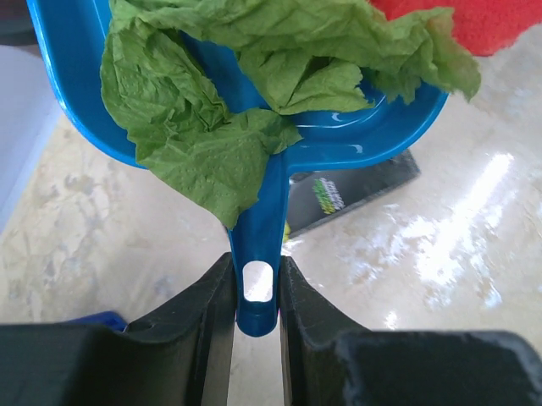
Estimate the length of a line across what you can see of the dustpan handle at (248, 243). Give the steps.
Actual size ≈ 1.9 cm
Opposite edges: (230, 242), (280, 247)
Size in pixels = √((280 - 230)² + (247 - 242)²) = 50 px
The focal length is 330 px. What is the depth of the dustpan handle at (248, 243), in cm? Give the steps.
Depth = focal length · actual size / size in pixels = 330 · 1.9 / 50 = 12.5 cm
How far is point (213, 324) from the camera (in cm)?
8.5
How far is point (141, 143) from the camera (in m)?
0.092
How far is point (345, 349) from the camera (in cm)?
3.5
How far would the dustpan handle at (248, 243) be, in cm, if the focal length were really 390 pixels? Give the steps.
Depth = focal length · actual size / size in pixels = 390 · 1.9 / 50 = 14.8 cm
